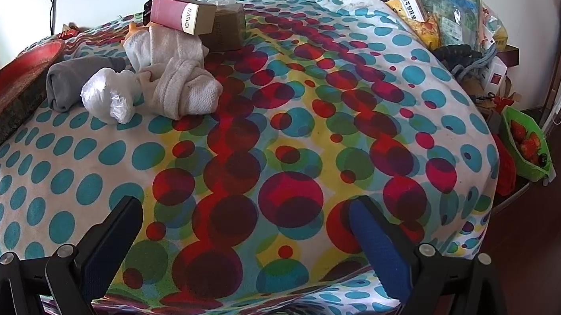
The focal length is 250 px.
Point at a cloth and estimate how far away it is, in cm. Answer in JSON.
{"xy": [181, 88], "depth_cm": 16.3}
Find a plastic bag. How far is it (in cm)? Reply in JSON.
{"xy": [108, 95], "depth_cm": 15.1}
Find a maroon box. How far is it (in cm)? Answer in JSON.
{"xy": [192, 16], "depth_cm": 19.4}
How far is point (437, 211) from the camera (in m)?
0.103
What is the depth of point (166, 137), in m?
0.168
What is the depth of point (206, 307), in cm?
9.7
